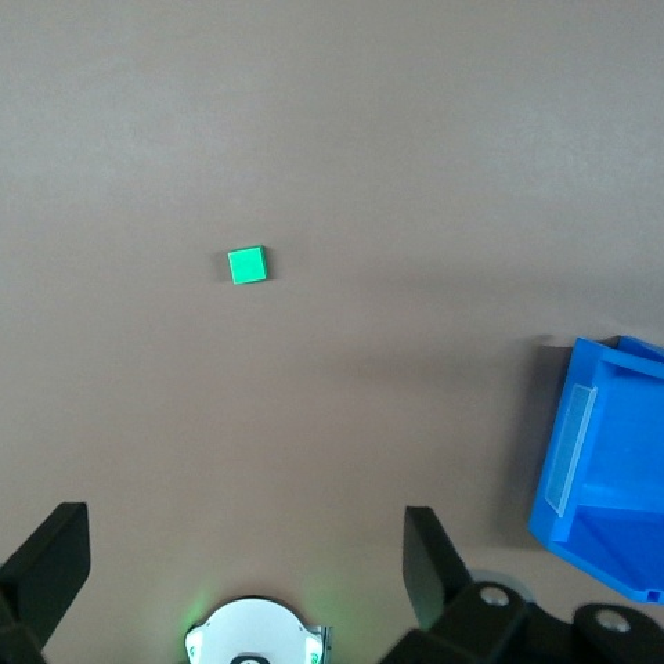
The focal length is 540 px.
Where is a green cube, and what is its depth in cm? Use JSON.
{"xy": [248, 264], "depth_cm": 58.3}
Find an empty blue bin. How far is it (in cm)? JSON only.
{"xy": [610, 457], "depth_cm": 65.5}
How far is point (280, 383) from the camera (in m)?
0.65
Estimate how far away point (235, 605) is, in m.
0.72
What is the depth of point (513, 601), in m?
0.10
